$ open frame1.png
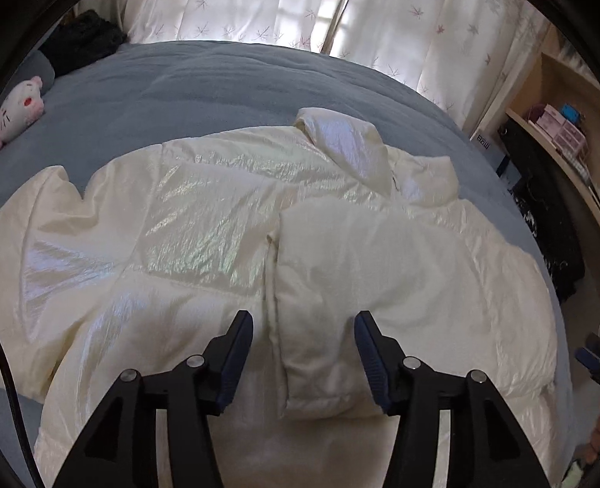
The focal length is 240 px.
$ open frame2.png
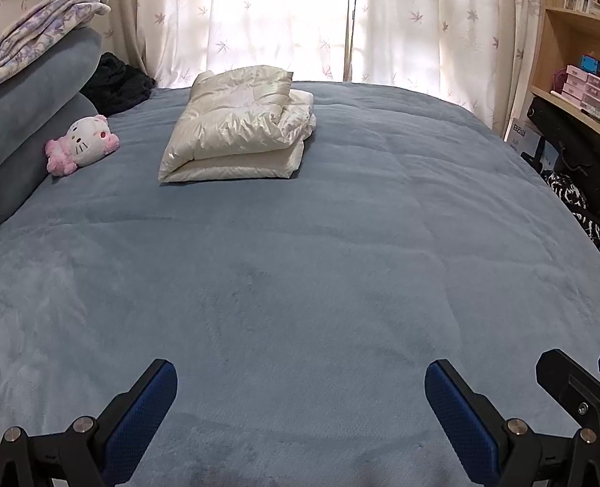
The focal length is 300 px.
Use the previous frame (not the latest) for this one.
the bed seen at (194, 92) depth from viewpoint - 334 millimetres
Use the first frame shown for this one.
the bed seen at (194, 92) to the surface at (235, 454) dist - 485 millimetres
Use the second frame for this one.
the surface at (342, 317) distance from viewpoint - 323 millimetres
